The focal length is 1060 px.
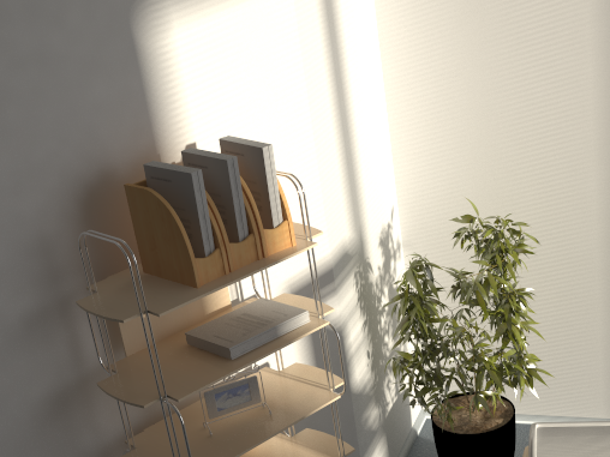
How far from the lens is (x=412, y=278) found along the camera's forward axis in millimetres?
3690

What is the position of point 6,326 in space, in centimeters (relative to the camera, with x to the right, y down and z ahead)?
(-80, 27, 290)

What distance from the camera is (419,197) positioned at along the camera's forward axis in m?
4.36

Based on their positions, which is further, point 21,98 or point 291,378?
point 291,378

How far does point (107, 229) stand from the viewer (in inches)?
121

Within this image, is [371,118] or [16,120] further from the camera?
[371,118]

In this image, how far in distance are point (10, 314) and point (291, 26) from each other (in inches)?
49.1

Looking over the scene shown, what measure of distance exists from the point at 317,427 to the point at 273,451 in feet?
1.23

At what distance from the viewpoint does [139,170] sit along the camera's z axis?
311 centimetres

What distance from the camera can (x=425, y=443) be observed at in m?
4.51

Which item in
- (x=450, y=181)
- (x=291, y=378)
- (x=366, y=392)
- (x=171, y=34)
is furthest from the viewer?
(x=450, y=181)

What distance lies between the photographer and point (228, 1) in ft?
10.6

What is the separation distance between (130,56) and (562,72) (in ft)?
5.66

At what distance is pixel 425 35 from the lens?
4.11 meters

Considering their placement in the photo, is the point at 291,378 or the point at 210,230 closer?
the point at 210,230

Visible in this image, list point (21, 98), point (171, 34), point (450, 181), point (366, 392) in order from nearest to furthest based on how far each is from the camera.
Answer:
1. point (21, 98)
2. point (171, 34)
3. point (366, 392)
4. point (450, 181)

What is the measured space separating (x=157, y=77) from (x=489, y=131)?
155 centimetres

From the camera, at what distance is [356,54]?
12.9 ft

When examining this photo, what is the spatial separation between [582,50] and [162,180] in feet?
5.95

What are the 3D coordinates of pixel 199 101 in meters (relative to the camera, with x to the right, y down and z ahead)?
(-0.31, -0.37, 3.21)

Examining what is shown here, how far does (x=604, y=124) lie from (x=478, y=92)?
493mm

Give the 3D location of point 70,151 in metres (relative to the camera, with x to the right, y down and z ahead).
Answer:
(-0.63, -0.20, 2.95)

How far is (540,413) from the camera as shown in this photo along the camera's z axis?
14.8 feet
